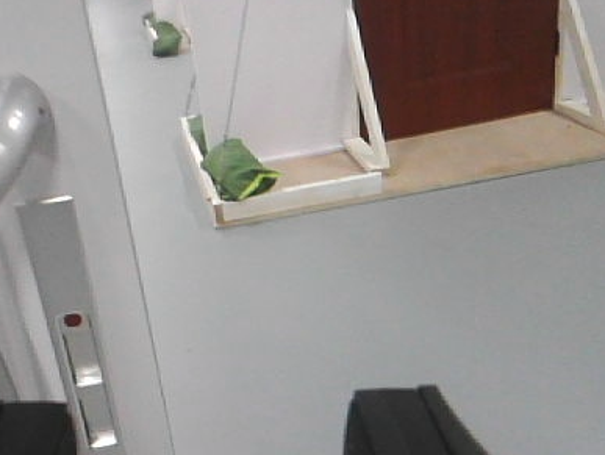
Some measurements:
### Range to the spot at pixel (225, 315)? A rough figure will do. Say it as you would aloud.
Two hundred nineteen centimetres

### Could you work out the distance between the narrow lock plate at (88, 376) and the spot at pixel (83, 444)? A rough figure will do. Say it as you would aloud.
Four centimetres

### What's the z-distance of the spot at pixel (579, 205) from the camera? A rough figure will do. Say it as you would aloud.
Two hundred fifty-seven centimetres

